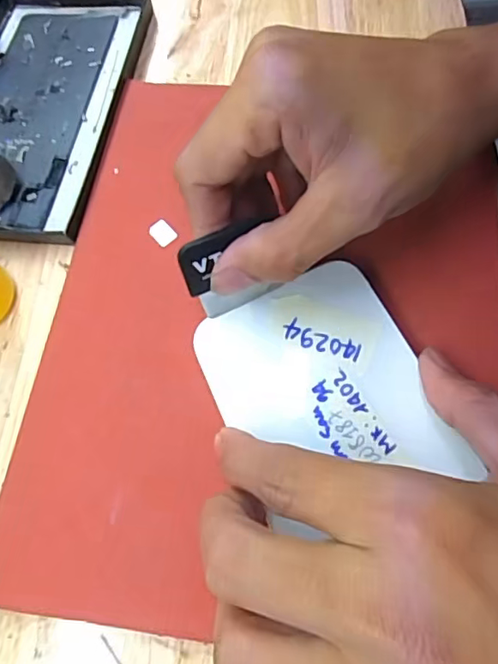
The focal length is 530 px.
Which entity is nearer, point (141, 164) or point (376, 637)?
point (376, 637)

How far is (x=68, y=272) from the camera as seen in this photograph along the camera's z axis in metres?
0.26

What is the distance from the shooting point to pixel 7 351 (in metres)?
0.25

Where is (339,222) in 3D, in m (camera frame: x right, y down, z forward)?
(0.030, -0.038, 0.176)

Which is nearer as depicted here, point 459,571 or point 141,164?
point 459,571

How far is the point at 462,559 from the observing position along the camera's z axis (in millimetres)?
134

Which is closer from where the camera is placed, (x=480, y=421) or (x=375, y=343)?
(x=480, y=421)

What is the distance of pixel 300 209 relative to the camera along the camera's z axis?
0.18m

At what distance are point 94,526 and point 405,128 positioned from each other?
18.0 cm

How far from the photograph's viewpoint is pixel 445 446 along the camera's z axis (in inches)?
7.98

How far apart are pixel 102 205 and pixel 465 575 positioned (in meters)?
0.21

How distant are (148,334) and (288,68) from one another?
0.13 m

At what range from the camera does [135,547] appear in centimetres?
20.7

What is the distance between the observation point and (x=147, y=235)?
0.25 meters

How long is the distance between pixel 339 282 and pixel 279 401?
5.6 centimetres

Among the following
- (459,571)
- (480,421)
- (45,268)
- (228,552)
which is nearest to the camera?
(459,571)

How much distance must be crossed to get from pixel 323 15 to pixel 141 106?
13.0cm

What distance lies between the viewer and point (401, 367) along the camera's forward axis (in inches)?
8.41

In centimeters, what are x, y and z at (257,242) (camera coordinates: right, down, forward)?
(0.3, -3.3, 18.7)

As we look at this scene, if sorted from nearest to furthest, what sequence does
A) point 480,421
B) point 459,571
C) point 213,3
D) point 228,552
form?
1. point 459,571
2. point 228,552
3. point 480,421
4. point 213,3

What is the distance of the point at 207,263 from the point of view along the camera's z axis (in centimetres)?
20.2

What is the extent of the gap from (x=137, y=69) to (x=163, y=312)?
6.21 inches

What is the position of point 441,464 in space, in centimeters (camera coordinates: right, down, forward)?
(6.9, 4.6, 20.1)
